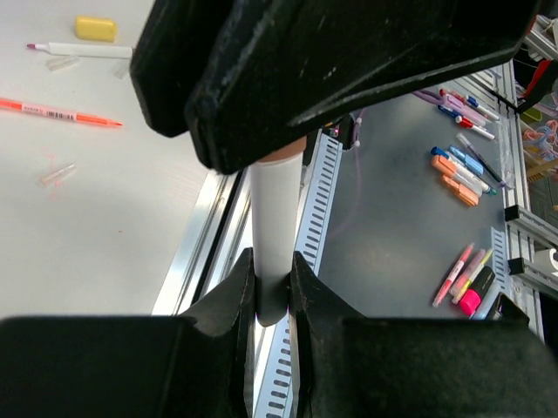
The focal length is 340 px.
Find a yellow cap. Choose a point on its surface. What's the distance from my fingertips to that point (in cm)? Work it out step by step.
Where the fingertips would meet: at (275, 256), depth ≈ 14.9 cm
Yellow cap: at (90, 28), depth ≈ 39.2 cm
Ahead = object depth - fingertip depth = 39.2 - 14.9 = 24.3 cm
Right of the fingertips ≈ -22.0 cm
Down from the fingertips ≈ -23.4 cm
Straight-line distance = √(ahead² + right² + down²) = √(24.3² + (-22.0)² + (-23.4)²) = 40.3 cm
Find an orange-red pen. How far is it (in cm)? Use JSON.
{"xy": [20, 106], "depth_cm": 34.1}
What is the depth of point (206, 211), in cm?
40.0
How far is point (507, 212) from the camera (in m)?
0.659
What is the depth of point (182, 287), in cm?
36.0
